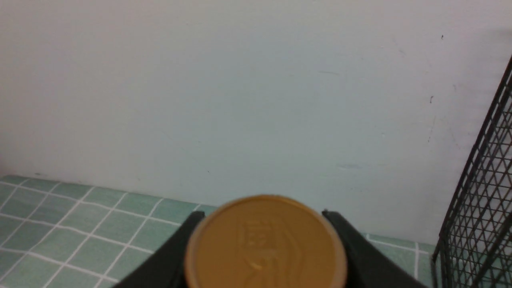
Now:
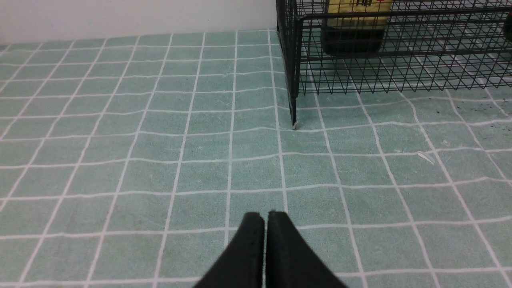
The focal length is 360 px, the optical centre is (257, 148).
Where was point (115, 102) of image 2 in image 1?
out of view
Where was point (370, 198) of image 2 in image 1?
out of view
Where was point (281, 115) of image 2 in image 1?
out of view
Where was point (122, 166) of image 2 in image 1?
out of view
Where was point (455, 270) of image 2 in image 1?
out of view
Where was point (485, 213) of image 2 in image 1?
out of view
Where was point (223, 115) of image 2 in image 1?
out of view
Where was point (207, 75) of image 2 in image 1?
out of view
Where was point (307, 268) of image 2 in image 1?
on the gripper
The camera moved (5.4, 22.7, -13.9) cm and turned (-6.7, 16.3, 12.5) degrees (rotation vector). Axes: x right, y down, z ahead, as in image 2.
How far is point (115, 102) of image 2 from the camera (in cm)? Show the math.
Same point in image 1: out of view, so can't triangulate
Depth by eye: about 46.4 cm
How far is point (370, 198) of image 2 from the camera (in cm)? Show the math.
Same point in image 1: out of view, so can't triangulate
Depth by eye: about 33.5 cm
